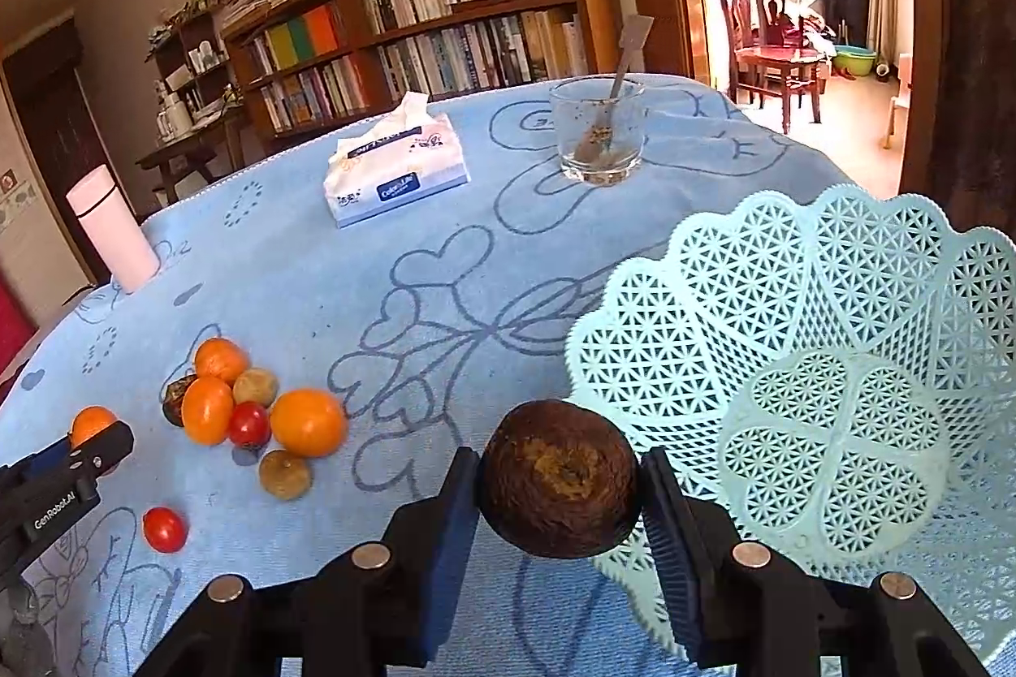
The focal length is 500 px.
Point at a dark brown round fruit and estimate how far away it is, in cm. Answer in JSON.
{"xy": [560, 480], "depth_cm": 10.9}
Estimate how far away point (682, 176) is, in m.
0.36
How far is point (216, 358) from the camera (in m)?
0.27
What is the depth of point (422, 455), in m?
0.22
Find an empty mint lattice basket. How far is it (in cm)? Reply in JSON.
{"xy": [847, 390], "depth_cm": 19.0}
